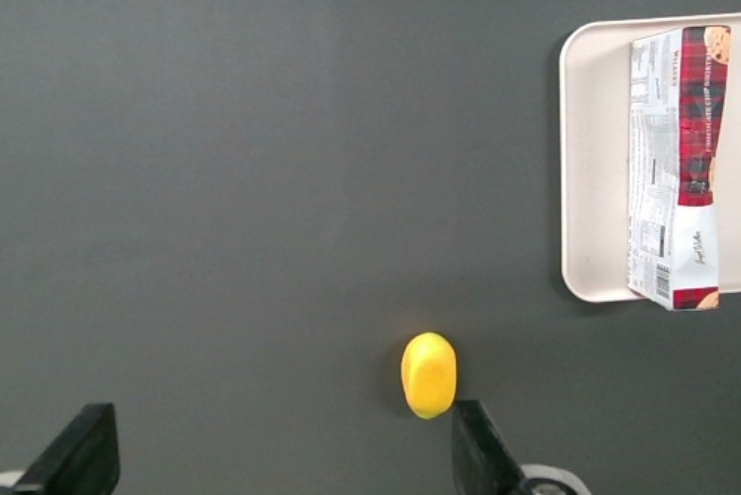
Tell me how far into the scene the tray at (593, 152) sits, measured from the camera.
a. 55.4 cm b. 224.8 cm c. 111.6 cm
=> a
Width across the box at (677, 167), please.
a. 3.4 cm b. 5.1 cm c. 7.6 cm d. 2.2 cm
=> c
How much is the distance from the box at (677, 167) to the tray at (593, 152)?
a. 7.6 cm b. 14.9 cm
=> a
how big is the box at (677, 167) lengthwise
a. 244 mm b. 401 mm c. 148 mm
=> a
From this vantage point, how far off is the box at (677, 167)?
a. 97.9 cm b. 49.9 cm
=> b
